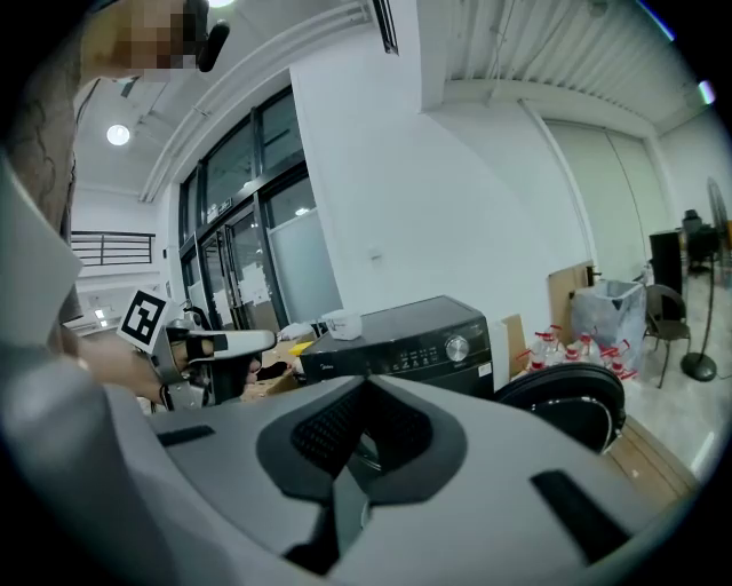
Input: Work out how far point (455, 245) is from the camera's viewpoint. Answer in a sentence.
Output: I'd say 116.5 centimetres.
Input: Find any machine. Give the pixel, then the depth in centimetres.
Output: (400, 338), 44.6 centimetres
